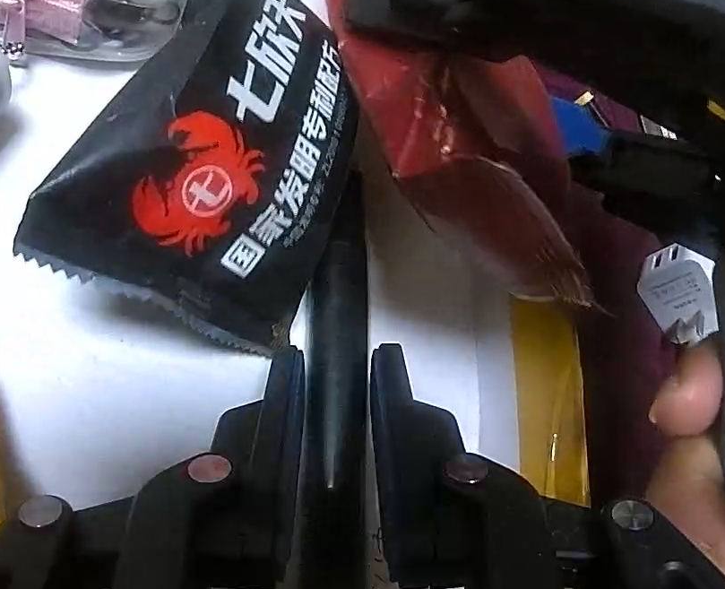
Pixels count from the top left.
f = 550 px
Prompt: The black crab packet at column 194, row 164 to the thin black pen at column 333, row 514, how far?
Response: Roughly 76 mm in a straight line.

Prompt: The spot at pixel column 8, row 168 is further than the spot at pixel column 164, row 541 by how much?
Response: Just about 43 mm.

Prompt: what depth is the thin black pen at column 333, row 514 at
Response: I'd estimate 111 mm.

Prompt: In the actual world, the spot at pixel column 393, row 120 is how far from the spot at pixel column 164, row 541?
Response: It comes to 89 mm.

